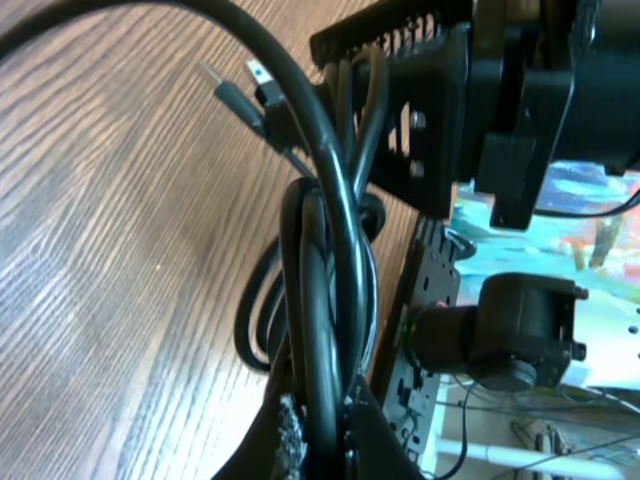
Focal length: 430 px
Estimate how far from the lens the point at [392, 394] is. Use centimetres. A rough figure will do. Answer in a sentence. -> Seen from the camera, the point at [392, 394] lies at a depth of 39 cm.
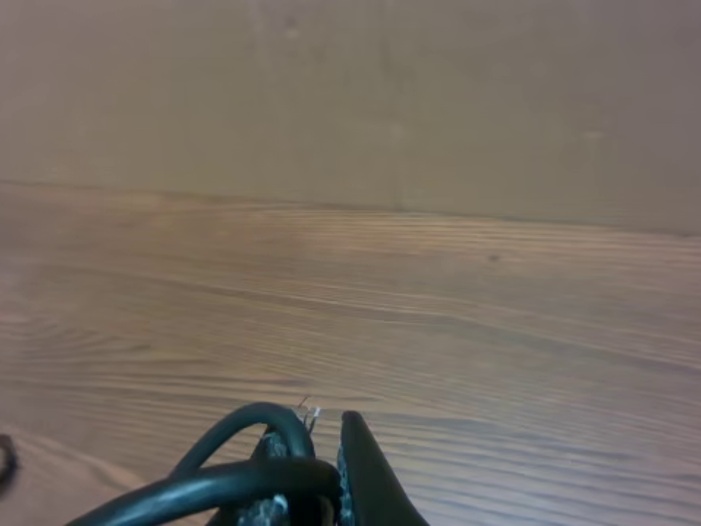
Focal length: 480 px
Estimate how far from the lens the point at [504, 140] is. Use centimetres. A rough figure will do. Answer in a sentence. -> Seen from the camera, the point at [504, 140] lies at a depth of 49 cm.
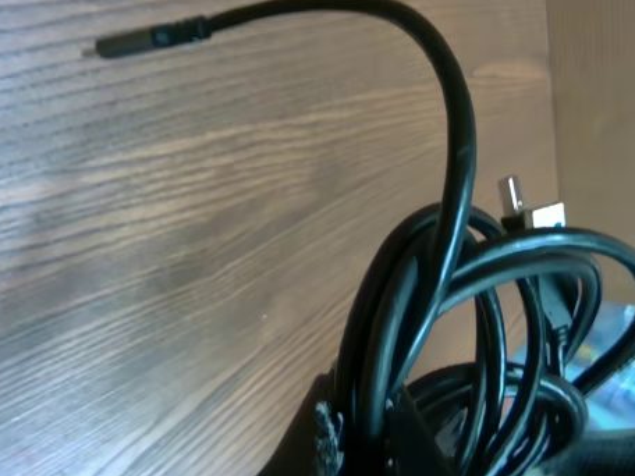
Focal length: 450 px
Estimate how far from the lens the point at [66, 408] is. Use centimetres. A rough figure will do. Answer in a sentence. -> Seen from the camera, the point at [66, 408] lies at a depth of 27 cm.
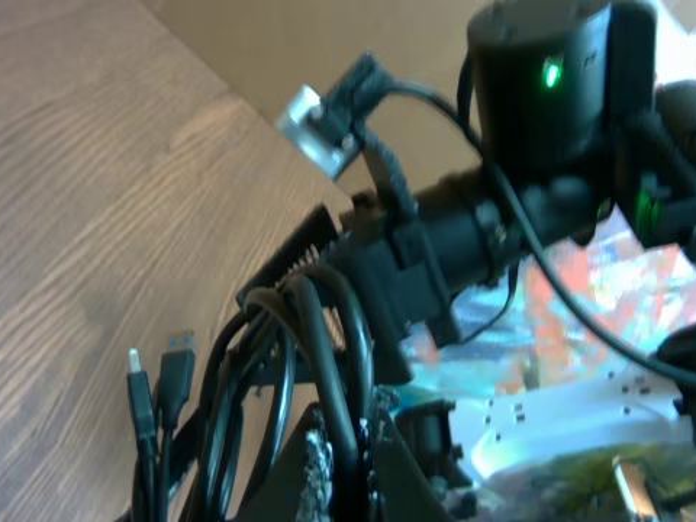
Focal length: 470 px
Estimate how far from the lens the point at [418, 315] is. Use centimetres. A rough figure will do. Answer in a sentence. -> Seen from the camera, the point at [418, 315] lies at a depth of 21 cm.
